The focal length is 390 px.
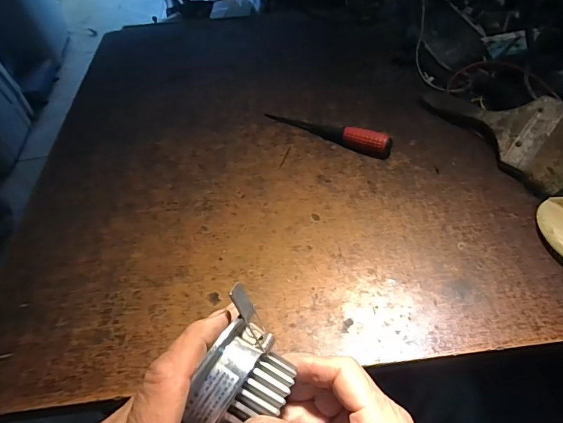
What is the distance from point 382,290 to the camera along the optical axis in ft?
1.14

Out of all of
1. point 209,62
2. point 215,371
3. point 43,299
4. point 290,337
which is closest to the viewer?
point 215,371

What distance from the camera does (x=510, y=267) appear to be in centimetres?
35.0

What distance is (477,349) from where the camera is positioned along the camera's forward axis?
30.8 cm

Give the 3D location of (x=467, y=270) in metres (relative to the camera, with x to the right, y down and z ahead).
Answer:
(0.176, 0.055, 0.351)

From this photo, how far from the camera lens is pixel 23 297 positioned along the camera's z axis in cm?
38.4

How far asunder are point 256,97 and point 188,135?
0.11m

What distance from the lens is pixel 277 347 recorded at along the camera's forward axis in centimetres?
33.1

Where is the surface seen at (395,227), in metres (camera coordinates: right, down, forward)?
(0.117, 0.016, 0.388)

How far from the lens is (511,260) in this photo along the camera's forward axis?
1.163ft

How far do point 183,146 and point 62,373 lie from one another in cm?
26.9

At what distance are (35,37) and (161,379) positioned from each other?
2.83 m

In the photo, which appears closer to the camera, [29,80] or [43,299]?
[43,299]

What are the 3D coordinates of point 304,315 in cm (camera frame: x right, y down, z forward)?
(2.1, 9.0, 34.2)

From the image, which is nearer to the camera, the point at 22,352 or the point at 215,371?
the point at 215,371

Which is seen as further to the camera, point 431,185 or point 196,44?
point 196,44

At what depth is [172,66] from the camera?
61.8 cm

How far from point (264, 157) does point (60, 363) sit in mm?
277

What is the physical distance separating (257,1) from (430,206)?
215.2 cm

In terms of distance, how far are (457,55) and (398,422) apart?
535 millimetres

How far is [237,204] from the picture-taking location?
428mm

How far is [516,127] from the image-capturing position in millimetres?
418

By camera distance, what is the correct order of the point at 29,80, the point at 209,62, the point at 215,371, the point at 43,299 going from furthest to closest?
the point at 29,80 > the point at 209,62 > the point at 43,299 > the point at 215,371
